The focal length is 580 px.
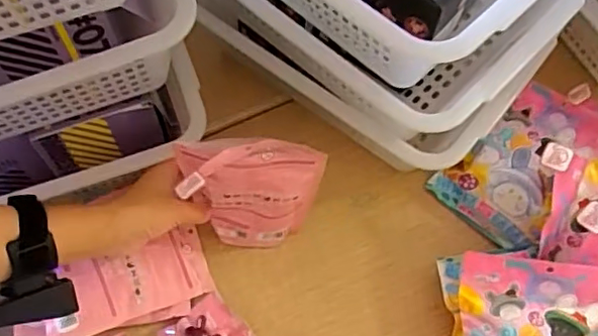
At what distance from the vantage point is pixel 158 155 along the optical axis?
52.7 centimetres

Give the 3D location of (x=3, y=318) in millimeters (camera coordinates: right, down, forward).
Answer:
(-232, 118, 436)

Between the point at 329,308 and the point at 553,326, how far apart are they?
7.85 inches

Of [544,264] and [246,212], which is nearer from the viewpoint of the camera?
[544,264]

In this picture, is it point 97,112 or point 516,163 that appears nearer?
point 97,112

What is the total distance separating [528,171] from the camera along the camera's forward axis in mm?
594

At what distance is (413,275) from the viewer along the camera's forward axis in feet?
1.964

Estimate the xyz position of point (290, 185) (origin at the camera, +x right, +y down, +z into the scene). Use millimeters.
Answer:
(-9, 16, 510)

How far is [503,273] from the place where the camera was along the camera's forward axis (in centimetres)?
48.8

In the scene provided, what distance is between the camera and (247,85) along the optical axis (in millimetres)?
691

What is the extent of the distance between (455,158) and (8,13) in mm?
379

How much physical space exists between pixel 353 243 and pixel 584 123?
253 millimetres

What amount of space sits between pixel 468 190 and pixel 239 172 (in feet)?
0.841

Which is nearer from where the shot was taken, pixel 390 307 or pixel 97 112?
pixel 97 112

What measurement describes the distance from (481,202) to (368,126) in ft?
0.478

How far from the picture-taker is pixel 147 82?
503mm

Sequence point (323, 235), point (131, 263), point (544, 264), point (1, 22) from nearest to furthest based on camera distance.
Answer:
point (1, 22), point (544, 264), point (131, 263), point (323, 235)

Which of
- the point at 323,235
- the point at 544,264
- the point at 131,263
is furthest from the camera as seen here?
the point at 323,235

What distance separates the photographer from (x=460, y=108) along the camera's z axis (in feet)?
1.574

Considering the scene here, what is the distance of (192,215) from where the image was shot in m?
0.520

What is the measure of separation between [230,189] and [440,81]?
248 millimetres

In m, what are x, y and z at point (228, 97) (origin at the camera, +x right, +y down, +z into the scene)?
(-0.086, -0.084, 0.702)

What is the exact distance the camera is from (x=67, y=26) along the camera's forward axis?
42.0 cm
